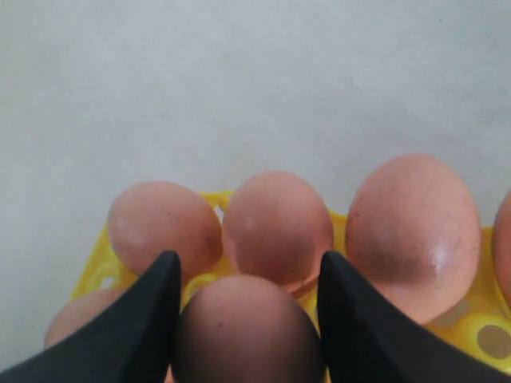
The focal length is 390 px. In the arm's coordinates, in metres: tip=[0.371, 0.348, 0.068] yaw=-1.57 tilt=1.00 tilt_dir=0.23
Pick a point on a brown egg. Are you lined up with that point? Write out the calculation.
Brown egg: at (243, 331)
Going straight down, the gripper lands at: (252, 280)
Offset right in the image: about 0.004 m
Offset up in the image: about -0.019 m
Image right, in the arm's axes = (cos(yaw), sin(yaw)) = (cos(-1.57), sin(-1.57)) = (0.001, -1.000)
Image up, in the arm's axes = (-sin(yaw), cos(yaw)) = (1.000, 0.001)
Move = offset right * image right + offset up * image up = 0.004 * (0.001, -1.000) + (-0.019) * (1.000, 0.001) = (-0.019, -0.004) m
Target = tip + move = (0.371, 0.348) + (-0.019, -0.004) = (0.352, 0.344) m
Length of the move = sqrt((-0.019)^2 + (-0.004)^2) = 0.019 m
Lined up (within 0.02 m)? 0.019 < 0.02, so yes
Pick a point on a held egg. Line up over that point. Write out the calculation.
Held egg: at (275, 223)
Going straight down, the gripper lands at: (252, 280)
Offset right in the image: about 0.007 m
Offset up in the image: about 0.021 m
Image right, in the arm's axes = (cos(yaw), sin(yaw)) = (cos(-1.57), sin(-1.57)) = (0.001, -1.000)
Image up, in the arm's axes = (-sin(yaw), cos(yaw)) = (1.000, 0.001)
Move = offset right * image right + offset up * image up = 0.007 * (0.001, -1.000) + 0.021 * (1.000, 0.001) = (0.021, -0.007) m
Target = tip + move = (0.371, 0.348) + (0.021, -0.007) = (0.392, 0.341) m
Length of the move = sqrt(0.021^2 + (-0.007)^2) = 0.022 m
Already lined up (within 0.02 m)? 0.022 >= 0.02, so no
